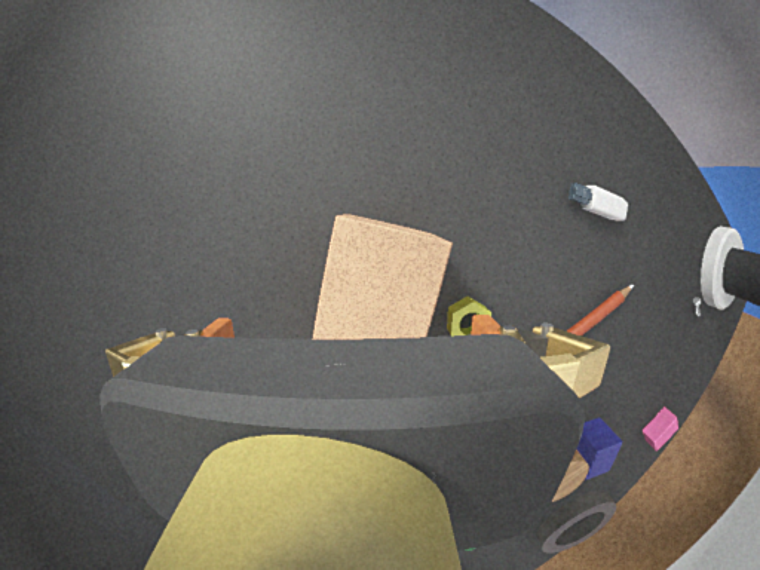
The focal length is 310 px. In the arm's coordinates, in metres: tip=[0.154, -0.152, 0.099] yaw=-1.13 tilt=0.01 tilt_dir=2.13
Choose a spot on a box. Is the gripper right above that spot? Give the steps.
Box: at (379, 281)
Going straight down, the gripper lands at: (353, 315)
Gap right in the image ≈ 0.011 m
Gap up in the image ≈ 0.016 m
Image right, in the arm's axes = (cos(yaw), sin(yaw)) = (cos(-1.13), sin(-1.13)) = (0.427, -0.904)
Image up, in the arm's axes = (-sin(yaw), cos(yaw)) = (0.904, 0.427)
Move = gap right × image right + gap up × image up = 0.011 × (0.427, -0.904) + 0.016 × (0.904, 0.427) = (0.019, -0.003) m
New position = tip + move = (0.154, -0.152) + (0.019, -0.003) = (0.173, -0.155) m
Distance to move = √(0.019² + (-0.003)²) = 0.019 m
Lined up (within 0.02 m)? 0.019 < 0.02, so yes
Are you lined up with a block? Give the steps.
Block: at (598, 447)
Going straight down, the gripper lands at: (353, 315)
Gap right in the image ≈ 0.199 m
Gap up in the image ≈ -0.137 m
Image right, in the arm's axes = (cos(yaw), sin(yaw)) = (cos(-1.13), sin(-1.13)) = (0.427, -0.904)
Image up, in the arm's axes = (-sin(yaw), cos(yaw)) = (0.904, 0.427)
Move = gap right × image right + gap up × image up = 0.199 × (0.427, -0.904) + (-0.137) × (0.904, 0.427) = (-0.039, -0.238) m
New position = tip + move = (0.154, -0.152) + (-0.039, -0.238) = (0.115, -0.390) m
Distance to move = √((-0.039)² + (-0.238)²) = 0.241 m
Lined up (within 0.02 m)? 0.241 ≥ 0.02, so no
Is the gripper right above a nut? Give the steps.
Nut: at (459, 310)
Going straight down, the gripper lands at: (353, 315)
Gap right in the image ≈ 0.061 m
Gap up in the image ≈ -0.013 m
Image right, in the arm's axes = (cos(yaw), sin(yaw)) = (cos(-1.13), sin(-1.13)) = (0.427, -0.904)
Image up, in the arm's axes = (-sin(yaw), cos(yaw)) = (0.904, 0.427)
Move = gap right × image right + gap up × image up = 0.061 × (0.427, -0.904) + (-0.013) × (0.904, 0.427) = (0.014, -0.061) m
New position = tip + move = (0.154, -0.152) + (0.014, -0.061) = (0.168, -0.213) m
Distance to move = √(0.014² + (-0.061)²) = 0.063 m
Lined up (within 0.02 m)? 0.063 ≥ 0.02, so no
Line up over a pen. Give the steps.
Pen: at (600, 312)
Going straight down, the gripper lands at: (353, 315)
Gap right in the image ≈ 0.180 m
Gap up in the image ≈ -0.022 m
Image right, in the arm's axes = (cos(yaw), sin(yaw)) = (cos(-1.13), sin(-1.13)) = (0.427, -0.904)
Image up, in the arm's axes = (-sin(yaw), cos(yaw)) = (0.904, 0.427)
Move = gap right × image right + gap up × image up = 0.180 × (0.427, -0.904) + (-0.022) × (0.904, 0.427) = (0.057, -0.172) m
New position = tip + move = (0.154, -0.152) + (0.057, -0.172) = (0.211, -0.324) m
Distance to move = √(0.057² + (-0.172)²) = 0.181 m
Lined up before the move (within 0.02 m)? 0.181 ≥ 0.02, so no
